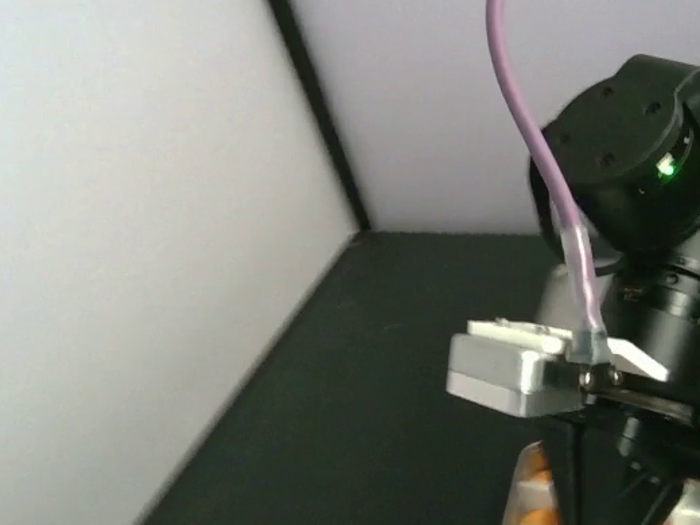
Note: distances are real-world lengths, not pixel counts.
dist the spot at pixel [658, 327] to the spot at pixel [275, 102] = 0.781 m
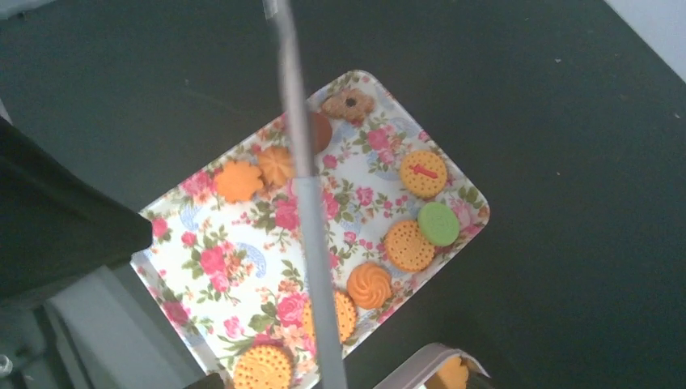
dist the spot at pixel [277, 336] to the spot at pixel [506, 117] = 0.334 m
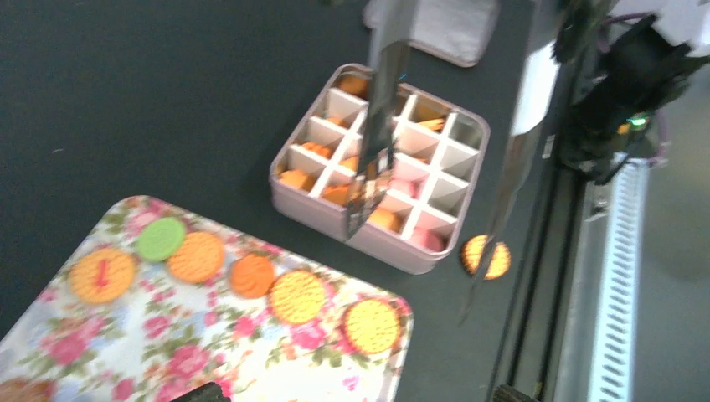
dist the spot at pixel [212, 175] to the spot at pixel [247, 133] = 0.066 m
